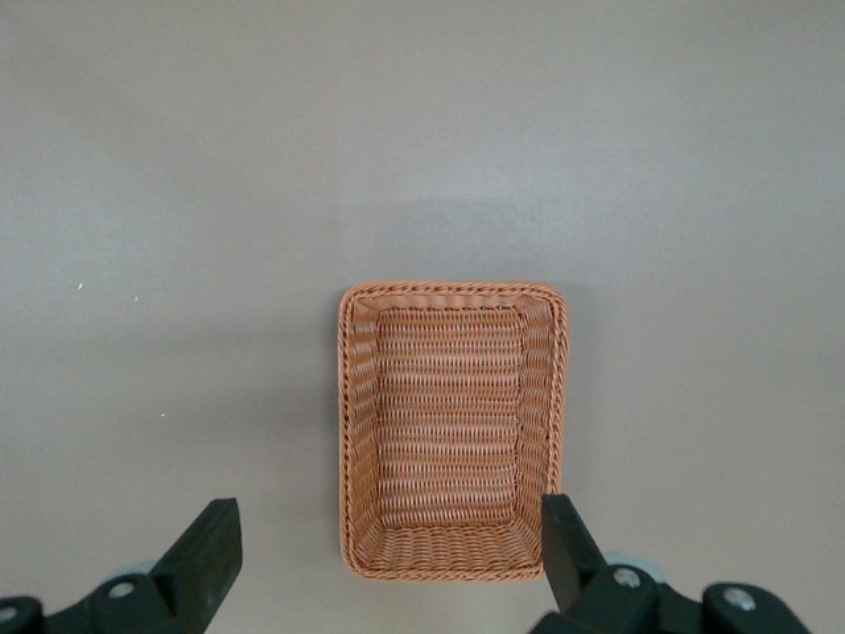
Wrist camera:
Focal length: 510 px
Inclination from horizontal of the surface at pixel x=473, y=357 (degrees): 0
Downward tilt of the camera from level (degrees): 83
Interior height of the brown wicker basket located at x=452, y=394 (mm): 57
